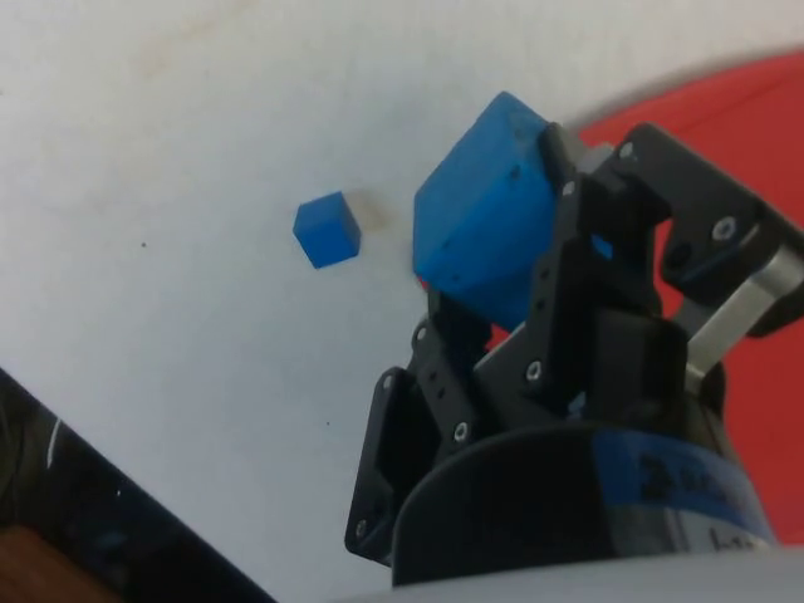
The small blue cube: how wide, in cm? Just the number.
Answer: 3.5
Quick one: depth of the tray, in cm? Just the number.
Answer: 41.1
Tell me how far into the scene the small blue cube sits, measured from the camera. Answer in cm. Just the number.
Answer: 43.2
